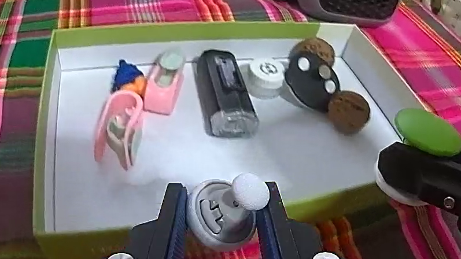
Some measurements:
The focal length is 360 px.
Suppose a depth-based mist overlay is applied to the picture. Which of the black disc or the white ball would be hidden less by the mist?
=> the white ball
If the camera moved only as far as the white ball is away, would it still fall short of the black disc?
=> yes
Working up from the photo's lower edge, would the white ball be met sooner than the black disc?
=> yes
Compared with the spot now at the image centre, does the black disc slip out of the picture earlier or later when the camera turns left?
=> earlier
